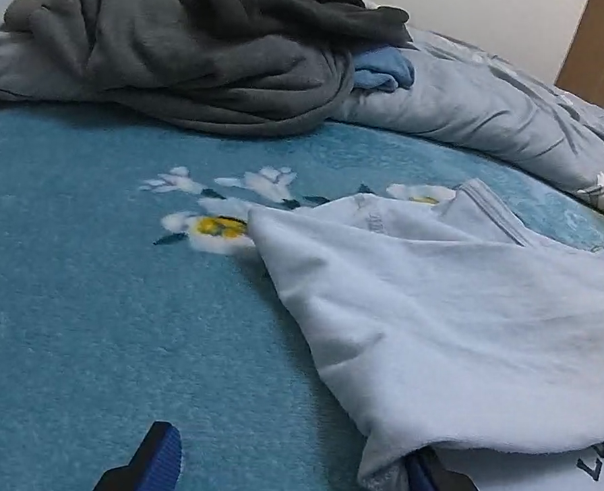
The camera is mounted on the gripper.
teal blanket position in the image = (x=5, y=317)
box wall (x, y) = not in view
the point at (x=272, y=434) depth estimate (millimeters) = 119
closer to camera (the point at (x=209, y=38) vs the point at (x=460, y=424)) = point at (x=460, y=424)
